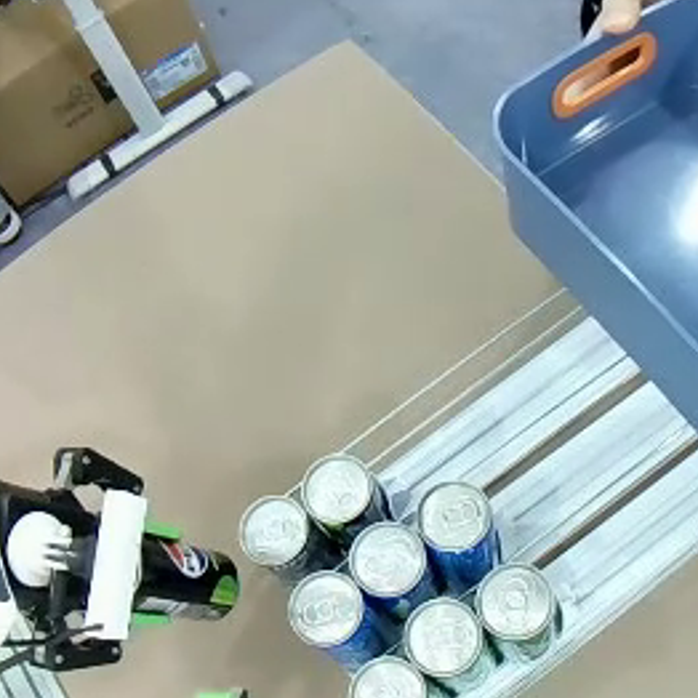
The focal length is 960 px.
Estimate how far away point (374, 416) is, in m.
0.830
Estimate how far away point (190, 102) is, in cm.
207.8
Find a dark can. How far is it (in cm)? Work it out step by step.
Position in the image: (387, 552)
Edge pixels: (363, 531), (421, 601)
Size in pixels = √((421 - 363)² + (601 - 531)²) = 91 px
Real size ≈ 6.1 cm
Depth = focal length · real size / size in pixels = 960 · 6.1 / 91 = 64.4 cm
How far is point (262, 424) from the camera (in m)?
0.837
